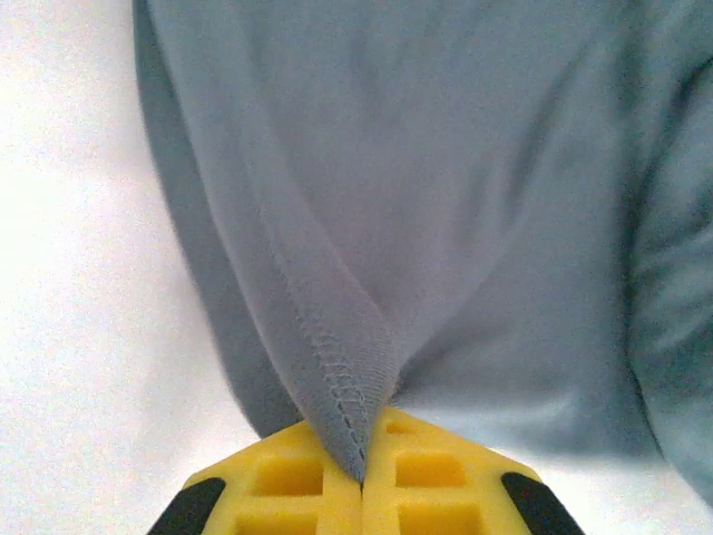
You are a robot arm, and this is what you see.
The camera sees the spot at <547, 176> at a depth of 0.266 meters.
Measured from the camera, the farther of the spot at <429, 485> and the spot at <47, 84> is the spot at <47, 84>.
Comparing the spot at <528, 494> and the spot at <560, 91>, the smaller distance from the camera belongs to the spot at <528, 494>.
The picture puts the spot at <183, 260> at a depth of 0.210 meters.
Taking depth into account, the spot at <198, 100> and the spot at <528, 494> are 0.205 meters apart.
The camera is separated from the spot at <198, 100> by 0.203 meters.
